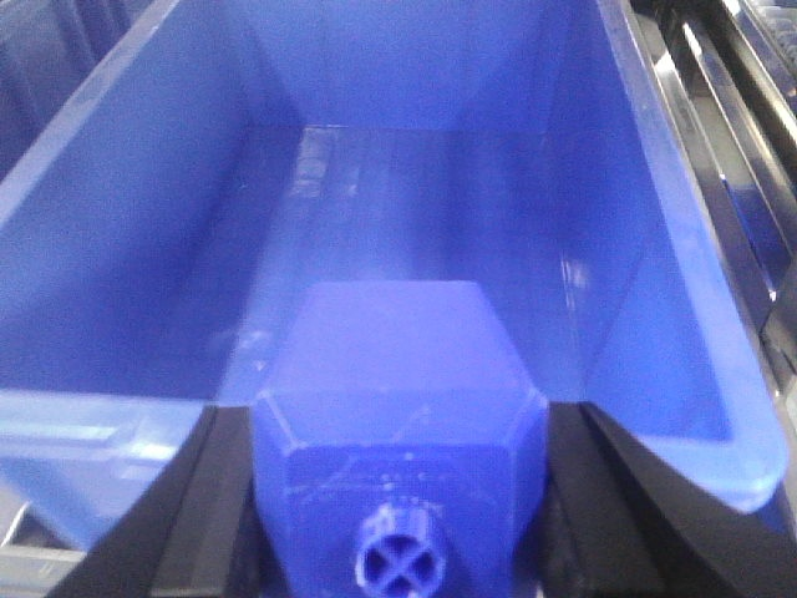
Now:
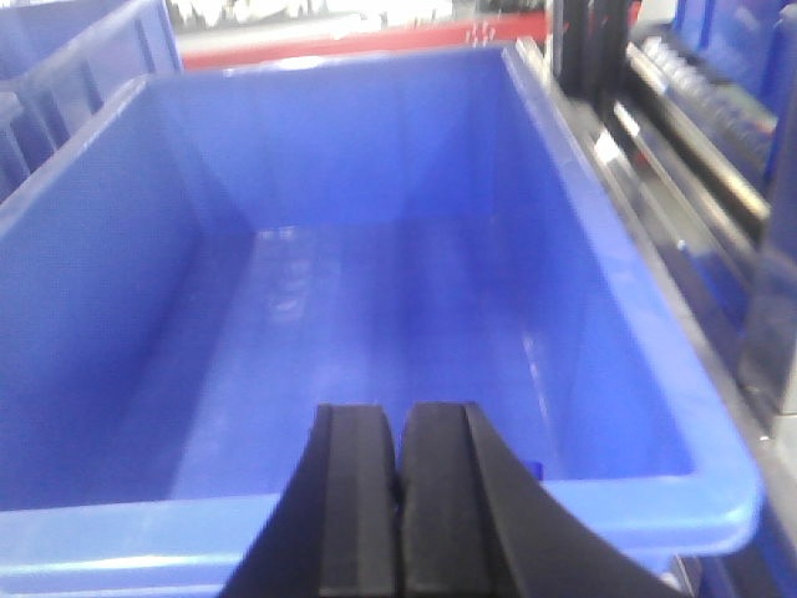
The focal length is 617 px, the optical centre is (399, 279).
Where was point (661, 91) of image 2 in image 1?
[733, 15]
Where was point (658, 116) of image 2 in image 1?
[724, 42]
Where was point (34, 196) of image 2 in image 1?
[110, 79]
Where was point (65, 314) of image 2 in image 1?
[135, 199]
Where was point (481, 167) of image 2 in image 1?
[541, 85]
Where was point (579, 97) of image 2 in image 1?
[647, 14]
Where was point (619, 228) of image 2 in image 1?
[689, 190]
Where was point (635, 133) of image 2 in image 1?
[697, 56]
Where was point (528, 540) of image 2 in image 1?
on the gripper
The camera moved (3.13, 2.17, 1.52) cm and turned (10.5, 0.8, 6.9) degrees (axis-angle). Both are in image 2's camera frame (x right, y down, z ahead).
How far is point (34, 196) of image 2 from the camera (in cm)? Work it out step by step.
In image 1: (110, 79)
Lens distortion: small
Corrected for the turn = (110, 79) rotated by (-10.5, -0.8, -6.9) degrees = (95, 232)
Parallax in x = 95 - 34 = 61 px
Pixels from centre = 95 - 399 = -304 px
Depth = (focal length * move right - pixels from centre * move ahead) / parallax = (617 * 3.13 - (-304) * 1.52) / 61 = (1931.21 - (-462.08)) / 61 = 2393.29 / 61 = 39.2 cm
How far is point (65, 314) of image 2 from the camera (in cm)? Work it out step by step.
In image 1: (135, 199)
Lens distortion: small
Corrected for the turn = (135, 199) rotated by (-10.5, -0.8, -6.9) degrees = (124, 345)
Parallax in x = 124 - 65 = 59 px
Pixels from centre = 124 - 399 = -275 px
Depth = (focal length * move right - pixels from centre * move ahead) / parallax = (617 * 3.13 - (-275) * 1.52) / 59 = (1931.21 - (-418)) / 59 = 2349.21 / 59 = 39.8 cm
